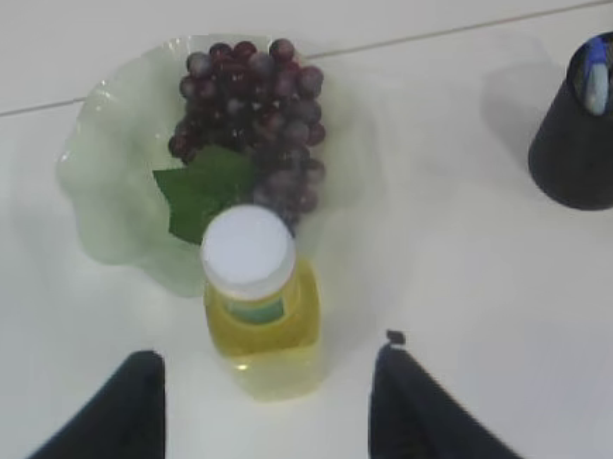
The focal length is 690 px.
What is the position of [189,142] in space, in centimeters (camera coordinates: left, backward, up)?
(8.4, -49.3, 6.3)

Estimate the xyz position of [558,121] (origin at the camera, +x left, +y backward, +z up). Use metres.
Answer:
(-0.167, -0.476, 0.072)

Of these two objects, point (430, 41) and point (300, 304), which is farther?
point (430, 41)

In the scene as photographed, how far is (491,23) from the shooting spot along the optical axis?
23.72 inches

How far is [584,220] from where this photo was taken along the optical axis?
523 mm

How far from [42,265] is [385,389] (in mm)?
465

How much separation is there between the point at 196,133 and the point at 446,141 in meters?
0.198

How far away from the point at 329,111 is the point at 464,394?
0.718 feet

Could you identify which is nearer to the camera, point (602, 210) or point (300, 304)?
point (300, 304)

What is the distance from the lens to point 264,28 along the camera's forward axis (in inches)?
23.97

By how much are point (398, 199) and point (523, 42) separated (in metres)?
0.182

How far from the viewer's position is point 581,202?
517mm

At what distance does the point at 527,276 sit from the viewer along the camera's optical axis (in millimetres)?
506

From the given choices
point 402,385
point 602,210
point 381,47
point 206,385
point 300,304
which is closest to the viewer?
point 402,385

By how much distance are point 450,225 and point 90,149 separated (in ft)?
0.901

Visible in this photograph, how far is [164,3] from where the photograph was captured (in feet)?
2.052

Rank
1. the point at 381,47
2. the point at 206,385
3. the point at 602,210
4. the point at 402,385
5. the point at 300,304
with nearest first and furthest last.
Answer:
the point at 402,385 < the point at 300,304 < the point at 206,385 < the point at 602,210 < the point at 381,47

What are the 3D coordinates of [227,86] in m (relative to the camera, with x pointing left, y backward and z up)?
(0.056, -0.486, 0.101)

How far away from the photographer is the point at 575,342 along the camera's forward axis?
0.485 metres

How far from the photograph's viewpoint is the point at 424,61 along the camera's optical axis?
588 mm

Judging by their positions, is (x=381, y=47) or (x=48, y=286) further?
(x=381, y=47)

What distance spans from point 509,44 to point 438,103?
84mm

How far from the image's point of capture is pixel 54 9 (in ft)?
2.057
